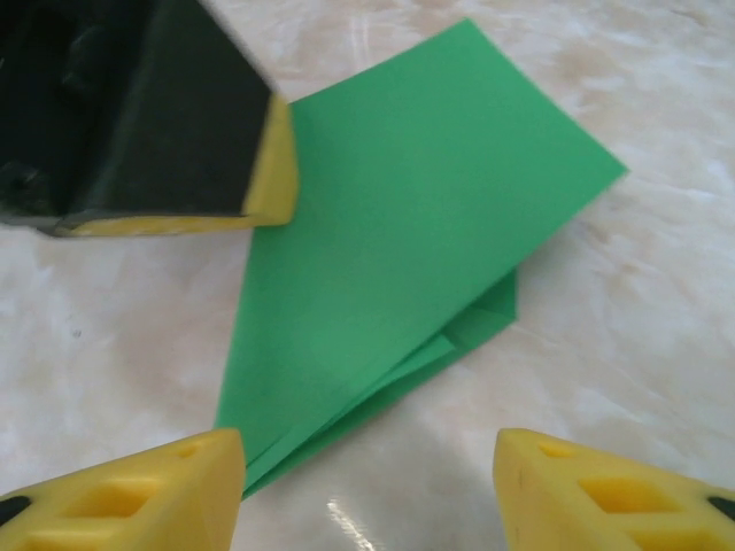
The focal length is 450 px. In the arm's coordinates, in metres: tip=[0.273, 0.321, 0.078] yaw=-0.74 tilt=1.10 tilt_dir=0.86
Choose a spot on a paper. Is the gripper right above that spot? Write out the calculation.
Paper: pixel (440, 165)
Spot straight below the gripper: (379, 512)
Error right in the picture ≈ 0.024 m
Error up in the picture ≈ 0.101 m
Picture right, in the arm's axes = (cos(yaw), sin(yaw)) = (cos(-0.74), sin(-0.74)) = (0.738, -0.674)
Picture up, in the arm's axes = (-sin(yaw), cos(yaw)) = (0.674, 0.738)
Move = error right · picture right + error up · picture up = 0.024 · (0.738, -0.674) + 0.101 · (0.674, 0.738) = (0.086, 0.058) m
Target = tip + move = (0.273, 0.321) + (0.086, 0.058) = (0.359, 0.379) m
Length of the move = √(0.086² + 0.058²) = 0.104 m
Lined up (within 0.02 m)? 0.104 ≥ 0.02, so no
